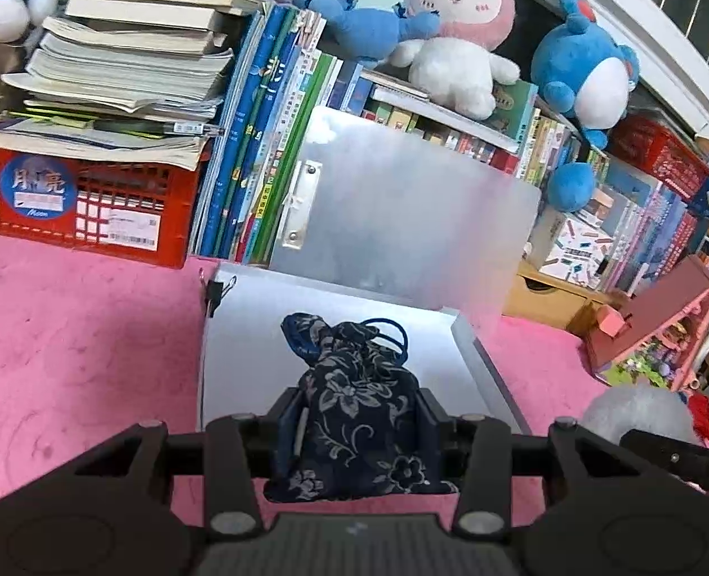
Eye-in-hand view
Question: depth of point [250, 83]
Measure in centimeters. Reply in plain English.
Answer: From the lens, point [250, 83] is about 38.3 cm away.

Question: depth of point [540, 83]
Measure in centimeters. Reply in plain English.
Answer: From the lens, point [540, 83] is about 53.6 cm away.

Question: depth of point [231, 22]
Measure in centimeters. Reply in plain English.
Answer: From the lens, point [231, 22] is about 35.1 cm away.

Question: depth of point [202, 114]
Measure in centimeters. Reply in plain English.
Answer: From the lens, point [202, 114] is about 35.1 cm away.

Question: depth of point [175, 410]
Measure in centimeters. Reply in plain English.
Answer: From the lens, point [175, 410] is about 29.4 cm away.

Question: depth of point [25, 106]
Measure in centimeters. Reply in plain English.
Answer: From the lens, point [25, 106] is about 29.4 cm away.

